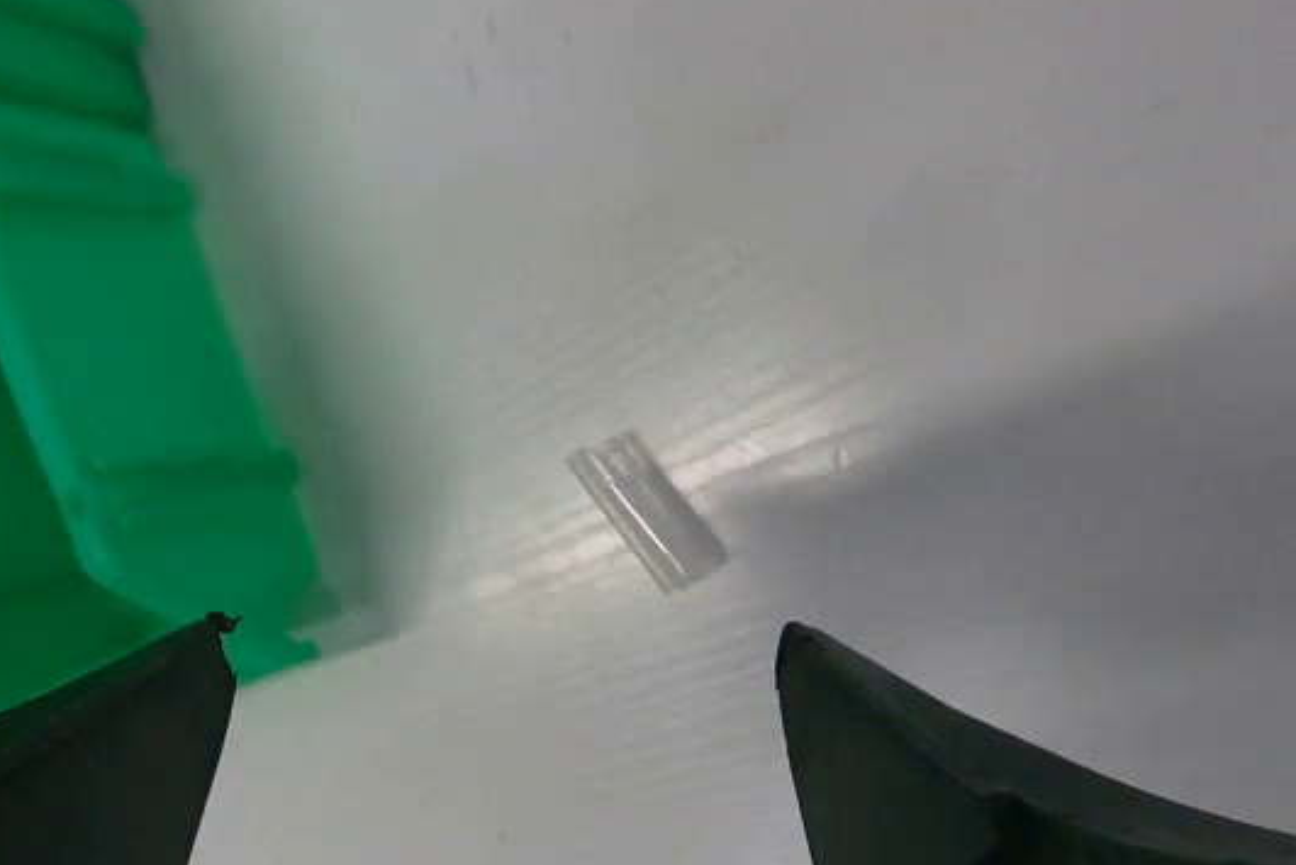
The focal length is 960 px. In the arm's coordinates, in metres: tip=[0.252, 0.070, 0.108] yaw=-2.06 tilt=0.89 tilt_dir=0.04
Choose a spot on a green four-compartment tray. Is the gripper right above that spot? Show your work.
Green four-compartment tray: at (10, 461)
Where the gripper would land: (723, 563)
Gap right in the image ≈ -0.246 m
Gap up in the image ≈ 0.017 m
Image right, in the arm's axes = (cos(yaw), sin(yaw)) = (cos(-2.06), sin(-2.06)) = (-0.470, -0.883)
Image up, in the arm's axes = (-sin(yaw), cos(yaw)) = (0.883, -0.470)
Move = gap right × image right + gap up × image up = -0.246 × (-0.470, -0.883) + 0.017 × (0.883, -0.470) = (0.131, 0.209) m
New position = tip + move = (0.252, 0.070) + (0.131, 0.209) = (0.383, 0.279) m
Length of the move = √(0.131² + 0.209²) = 0.247 m
Lined up (within 0.02 m)? 0.247 ≥ 0.02, so no
